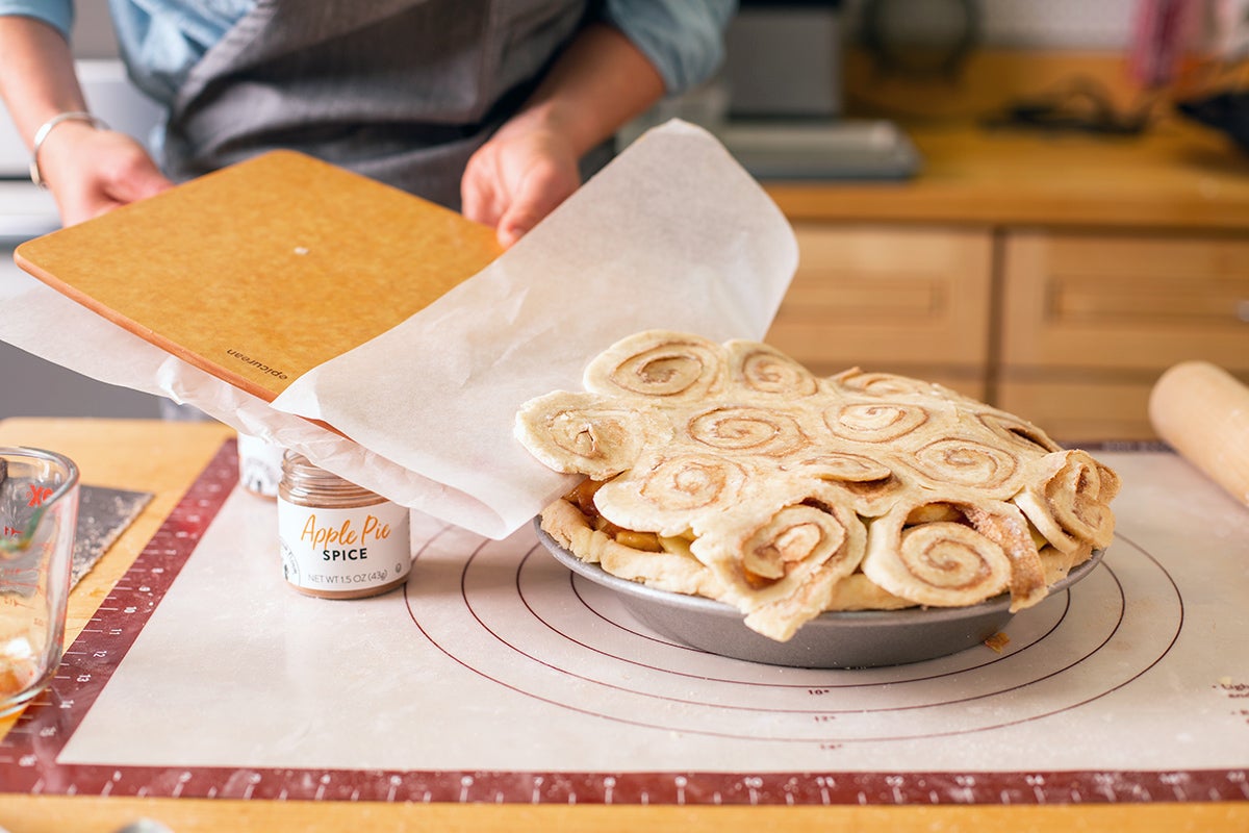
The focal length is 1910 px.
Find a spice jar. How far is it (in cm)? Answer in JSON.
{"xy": [338, 533], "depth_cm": 84.8}
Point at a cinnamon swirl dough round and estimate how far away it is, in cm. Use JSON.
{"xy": [806, 484], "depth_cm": 78.7}
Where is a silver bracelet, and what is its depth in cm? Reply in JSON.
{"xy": [49, 129], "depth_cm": 107.2}
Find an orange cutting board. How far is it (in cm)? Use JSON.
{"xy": [262, 268], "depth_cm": 91.2}
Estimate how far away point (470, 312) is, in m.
0.90
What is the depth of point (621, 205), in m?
0.99
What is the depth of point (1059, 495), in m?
0.80
